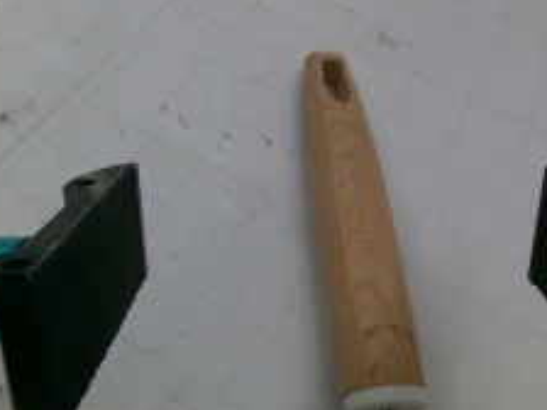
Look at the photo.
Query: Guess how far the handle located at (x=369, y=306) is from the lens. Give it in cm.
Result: 13.3 centimeters
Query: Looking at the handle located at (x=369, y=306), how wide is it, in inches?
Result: 0.8 inches
